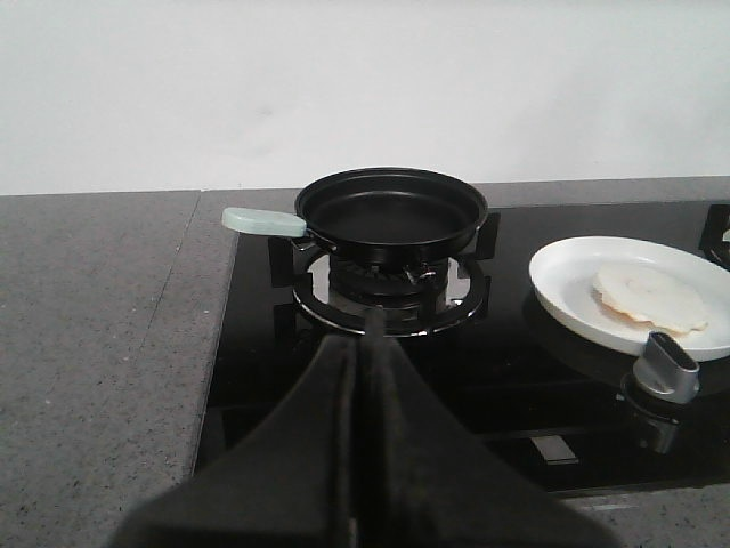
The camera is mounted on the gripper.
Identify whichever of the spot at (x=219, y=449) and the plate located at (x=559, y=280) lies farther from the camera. I think the plate located at (x=559, y=280).
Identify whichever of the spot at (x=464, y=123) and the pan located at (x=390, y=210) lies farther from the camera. I think the spot at (x=464, y=123).
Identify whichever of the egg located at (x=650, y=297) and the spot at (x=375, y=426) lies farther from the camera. I think the egg located at (x=650, y=297).
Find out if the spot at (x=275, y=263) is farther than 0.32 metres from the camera Yes.
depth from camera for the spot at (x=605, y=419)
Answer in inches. Approximately 14.9 inches.
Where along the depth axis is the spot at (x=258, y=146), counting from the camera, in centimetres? Roughly 73.0 centimetres from the viewpoint.
